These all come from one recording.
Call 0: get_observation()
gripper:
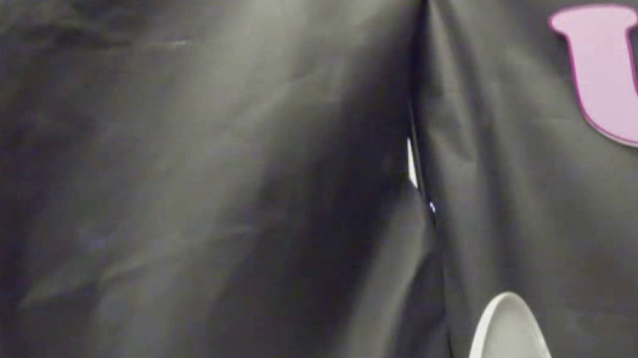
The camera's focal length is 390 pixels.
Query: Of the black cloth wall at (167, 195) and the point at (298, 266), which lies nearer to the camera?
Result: black cloth wall at (167, 195)
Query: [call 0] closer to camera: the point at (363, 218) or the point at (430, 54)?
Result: point at (363, 218)
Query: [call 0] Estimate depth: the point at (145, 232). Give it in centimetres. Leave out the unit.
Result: 30.9
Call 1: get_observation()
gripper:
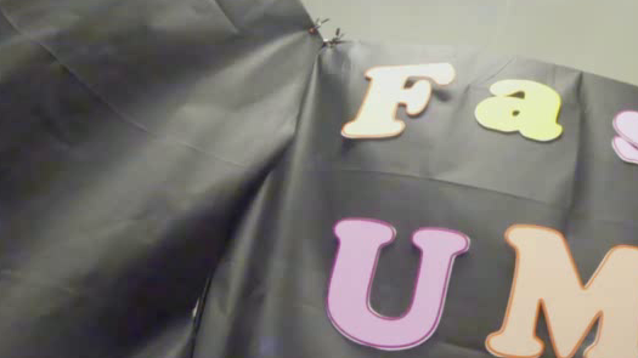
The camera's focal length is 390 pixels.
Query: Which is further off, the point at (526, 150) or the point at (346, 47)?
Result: point at (346, 47)
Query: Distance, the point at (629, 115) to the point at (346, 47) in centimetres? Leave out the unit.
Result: 103.0
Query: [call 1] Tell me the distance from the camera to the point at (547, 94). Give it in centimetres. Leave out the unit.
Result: 100.0
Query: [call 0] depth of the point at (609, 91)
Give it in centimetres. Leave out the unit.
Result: 47.2
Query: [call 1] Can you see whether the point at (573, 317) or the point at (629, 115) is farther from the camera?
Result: point at (629, 115)
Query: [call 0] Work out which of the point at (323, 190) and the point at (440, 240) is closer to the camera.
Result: point at (323, 190)
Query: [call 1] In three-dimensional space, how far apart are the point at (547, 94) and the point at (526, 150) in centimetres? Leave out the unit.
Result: 29.1
